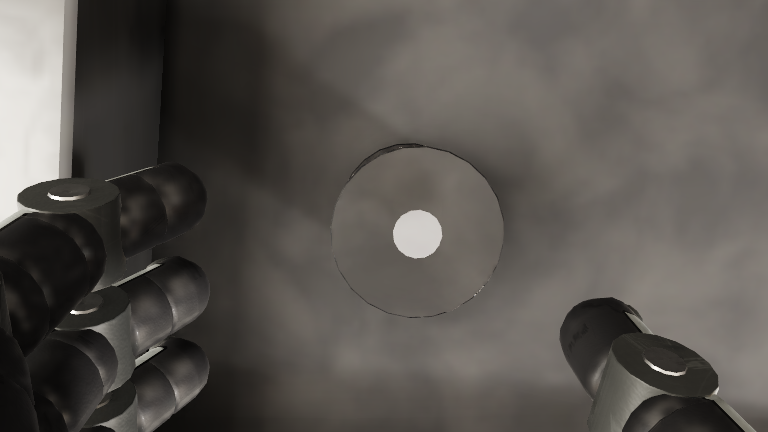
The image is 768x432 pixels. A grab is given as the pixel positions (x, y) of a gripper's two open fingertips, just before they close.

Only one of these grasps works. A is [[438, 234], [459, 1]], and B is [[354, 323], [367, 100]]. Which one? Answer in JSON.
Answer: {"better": "B", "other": "finger_hits_object"}

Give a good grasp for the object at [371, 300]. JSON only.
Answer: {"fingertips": [[313, 259], [511, 179]]}

